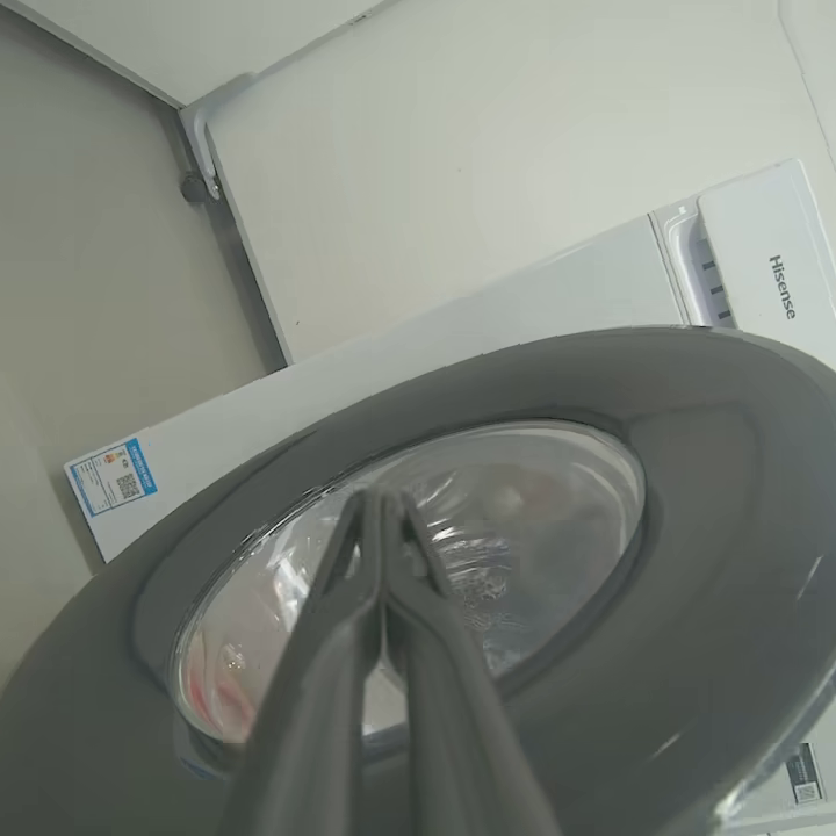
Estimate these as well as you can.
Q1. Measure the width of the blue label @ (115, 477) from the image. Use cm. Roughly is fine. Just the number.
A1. 6

